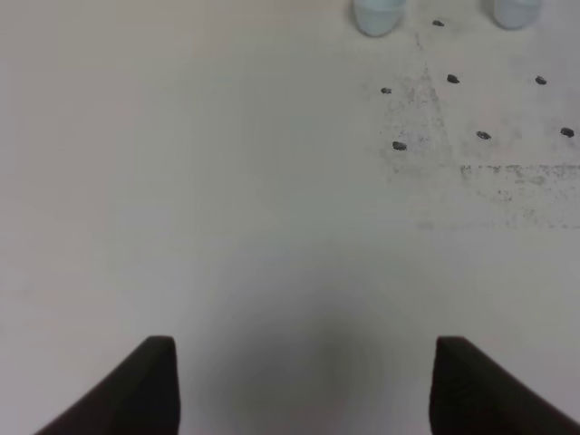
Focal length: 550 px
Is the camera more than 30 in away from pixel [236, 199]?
no

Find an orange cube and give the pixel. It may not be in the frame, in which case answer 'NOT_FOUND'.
NOT_FOUND

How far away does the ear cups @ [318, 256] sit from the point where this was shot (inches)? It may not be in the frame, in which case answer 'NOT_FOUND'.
NOT_FOUND

